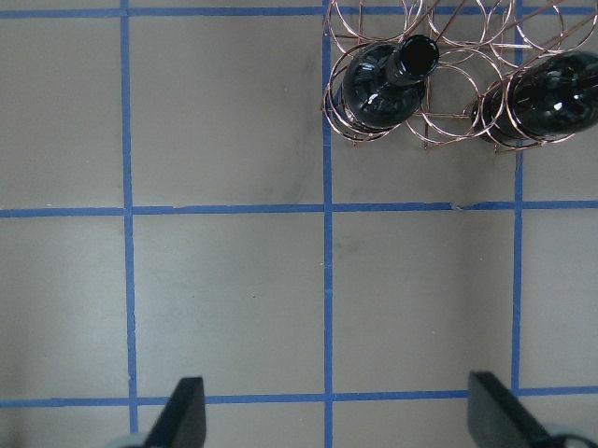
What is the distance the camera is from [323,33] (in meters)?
0.522

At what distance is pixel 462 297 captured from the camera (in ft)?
1.777

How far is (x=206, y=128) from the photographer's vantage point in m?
0.524

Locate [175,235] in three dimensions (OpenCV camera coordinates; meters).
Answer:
(-0.159, 0.018, 0.530)

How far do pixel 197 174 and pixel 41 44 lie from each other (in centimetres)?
24.1

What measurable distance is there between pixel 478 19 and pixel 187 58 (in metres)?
0.357

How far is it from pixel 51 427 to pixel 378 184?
51.0cm

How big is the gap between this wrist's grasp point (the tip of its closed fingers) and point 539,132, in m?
0.351

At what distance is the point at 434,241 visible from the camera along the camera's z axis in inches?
21.15

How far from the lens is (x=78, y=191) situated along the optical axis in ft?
1.721

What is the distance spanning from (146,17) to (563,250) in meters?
0.588

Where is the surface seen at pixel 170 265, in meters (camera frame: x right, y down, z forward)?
(-0.165, 0.055, 0.532)

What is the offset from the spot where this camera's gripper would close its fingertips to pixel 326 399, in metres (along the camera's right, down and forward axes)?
(0.017, 0.165, 0.384)

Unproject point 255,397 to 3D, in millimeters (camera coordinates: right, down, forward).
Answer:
(-62, 222, 543)

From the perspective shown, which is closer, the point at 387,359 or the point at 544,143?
the point at 544,143

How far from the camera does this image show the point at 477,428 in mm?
138

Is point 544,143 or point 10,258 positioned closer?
point 544,143

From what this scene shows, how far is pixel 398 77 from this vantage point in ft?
0.963

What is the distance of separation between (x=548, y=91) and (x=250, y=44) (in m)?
0.328

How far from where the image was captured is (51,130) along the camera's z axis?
520 mm

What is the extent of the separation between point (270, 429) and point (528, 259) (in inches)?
15.31

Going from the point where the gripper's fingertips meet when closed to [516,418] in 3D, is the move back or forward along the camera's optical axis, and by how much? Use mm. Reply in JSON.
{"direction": "back", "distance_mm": 46}

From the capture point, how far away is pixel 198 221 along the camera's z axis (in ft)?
1.737

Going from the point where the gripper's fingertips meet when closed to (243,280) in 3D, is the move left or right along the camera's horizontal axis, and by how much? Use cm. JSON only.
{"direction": "left", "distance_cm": 8.7}
